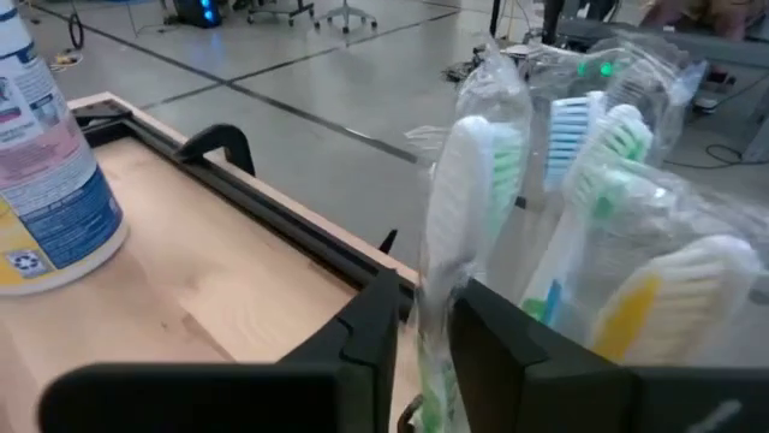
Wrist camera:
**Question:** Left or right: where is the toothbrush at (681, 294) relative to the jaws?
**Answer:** right

